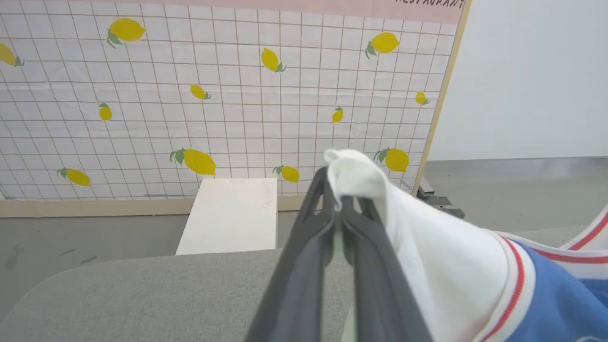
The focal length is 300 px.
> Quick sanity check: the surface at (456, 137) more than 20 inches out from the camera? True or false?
True.
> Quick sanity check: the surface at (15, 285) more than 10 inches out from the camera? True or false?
True.
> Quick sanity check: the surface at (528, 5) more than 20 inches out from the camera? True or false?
True.
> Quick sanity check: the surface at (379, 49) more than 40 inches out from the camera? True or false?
False.
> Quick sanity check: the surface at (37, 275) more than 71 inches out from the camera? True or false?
False.
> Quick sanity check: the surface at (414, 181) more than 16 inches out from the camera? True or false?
True.
